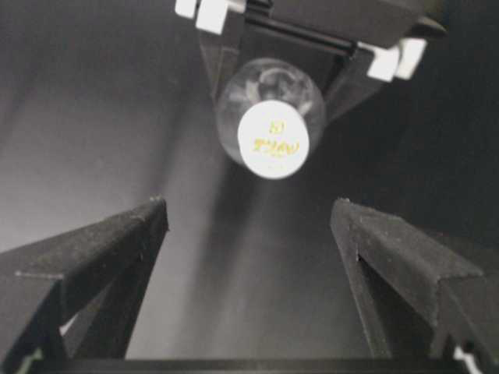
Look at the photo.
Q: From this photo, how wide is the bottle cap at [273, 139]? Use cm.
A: Just about 3.1 cm.
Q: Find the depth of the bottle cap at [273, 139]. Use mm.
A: It's about 223 mm away.
